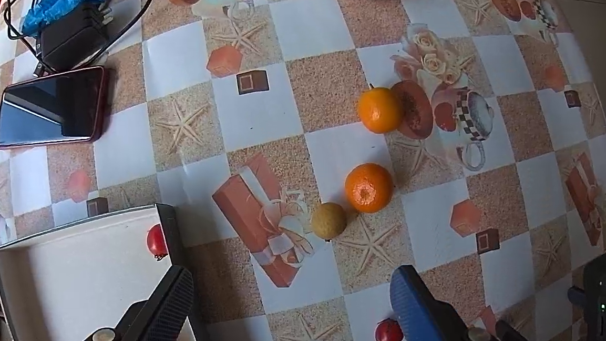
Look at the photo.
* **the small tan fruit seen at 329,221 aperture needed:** 26 mm.
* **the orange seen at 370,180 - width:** 35 mm.
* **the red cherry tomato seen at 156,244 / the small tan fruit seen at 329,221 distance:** 131 mm.
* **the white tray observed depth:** 243 mm.
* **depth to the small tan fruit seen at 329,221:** 228 mm.
